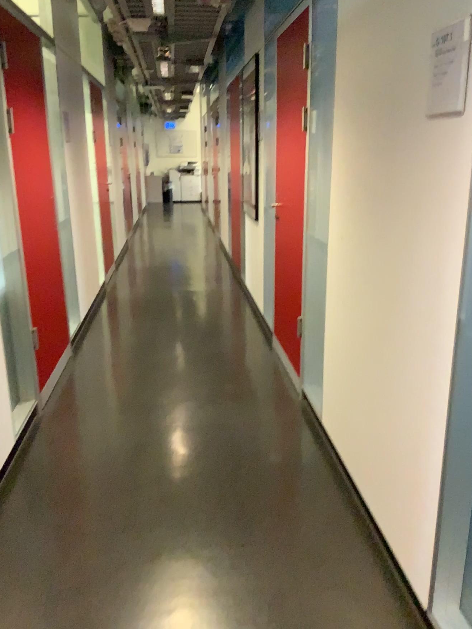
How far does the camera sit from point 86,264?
4.85 metres

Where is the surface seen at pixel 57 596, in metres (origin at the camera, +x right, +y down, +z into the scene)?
(-0.58, 0.92, 1.89)

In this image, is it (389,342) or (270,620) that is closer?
(270,620)

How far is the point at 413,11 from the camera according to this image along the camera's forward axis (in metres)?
1.67

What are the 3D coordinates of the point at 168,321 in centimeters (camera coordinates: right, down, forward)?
(-57, 6, 486)

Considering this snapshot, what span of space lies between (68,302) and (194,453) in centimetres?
179

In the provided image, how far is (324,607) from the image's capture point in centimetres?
182

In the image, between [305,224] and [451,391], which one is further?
[305,224]

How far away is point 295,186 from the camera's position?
372 centimetres

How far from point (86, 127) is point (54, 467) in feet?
10.7

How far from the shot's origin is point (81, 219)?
15.4ft

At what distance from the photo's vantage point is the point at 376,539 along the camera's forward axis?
2145 mm

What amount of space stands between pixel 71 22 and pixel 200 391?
3.13 m

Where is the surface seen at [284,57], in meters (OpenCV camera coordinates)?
(0.30, -1.62, 3.63)

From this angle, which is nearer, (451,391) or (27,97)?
(451,391)

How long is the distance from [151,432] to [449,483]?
1.73 meters

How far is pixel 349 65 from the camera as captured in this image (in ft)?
7.42

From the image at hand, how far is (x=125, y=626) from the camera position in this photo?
69.4 inches

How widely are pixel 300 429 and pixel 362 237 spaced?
1.17 metres

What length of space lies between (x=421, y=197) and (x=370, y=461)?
108cm

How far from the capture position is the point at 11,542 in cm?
214

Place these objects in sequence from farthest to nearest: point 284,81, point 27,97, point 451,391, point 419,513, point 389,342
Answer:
point 284,81 > point 27,97 > point 389,342 > point 419,513 > point 451,391

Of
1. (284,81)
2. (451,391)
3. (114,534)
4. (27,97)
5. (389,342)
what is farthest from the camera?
(284,81)
